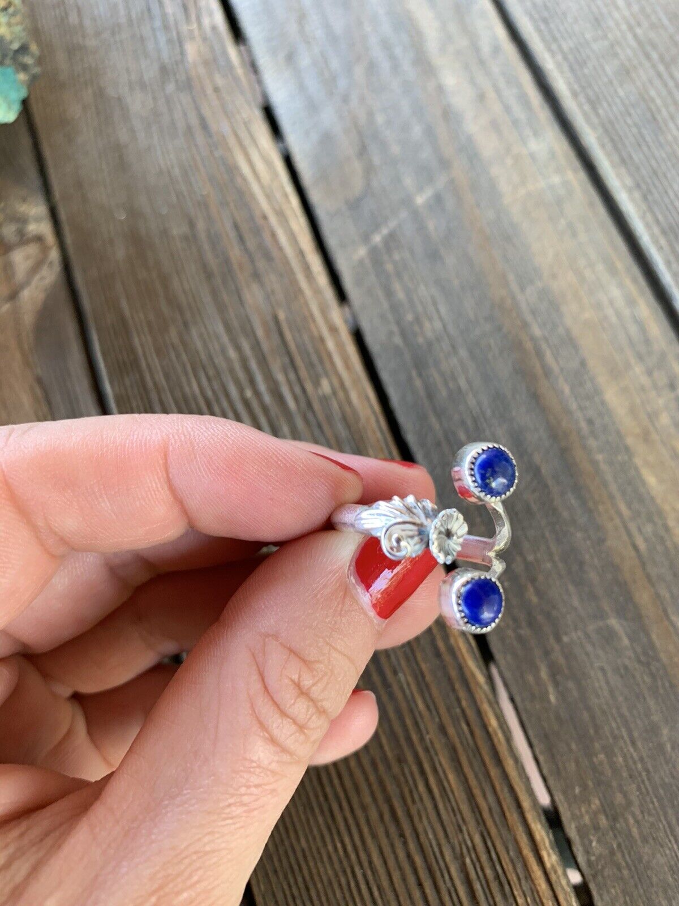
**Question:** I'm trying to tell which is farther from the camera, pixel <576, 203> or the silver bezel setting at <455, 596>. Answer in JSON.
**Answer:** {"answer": "pixel <576, 203>"}

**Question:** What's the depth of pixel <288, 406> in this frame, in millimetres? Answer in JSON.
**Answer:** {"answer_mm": 174}

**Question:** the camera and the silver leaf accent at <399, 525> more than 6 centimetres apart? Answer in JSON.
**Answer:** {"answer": true}

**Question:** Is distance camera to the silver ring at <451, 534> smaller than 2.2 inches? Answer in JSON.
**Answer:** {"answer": false}

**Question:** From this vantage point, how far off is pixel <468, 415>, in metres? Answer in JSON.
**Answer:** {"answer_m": 0.170}

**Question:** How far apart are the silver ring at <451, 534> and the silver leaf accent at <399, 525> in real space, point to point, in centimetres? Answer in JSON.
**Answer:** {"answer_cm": 0.7}

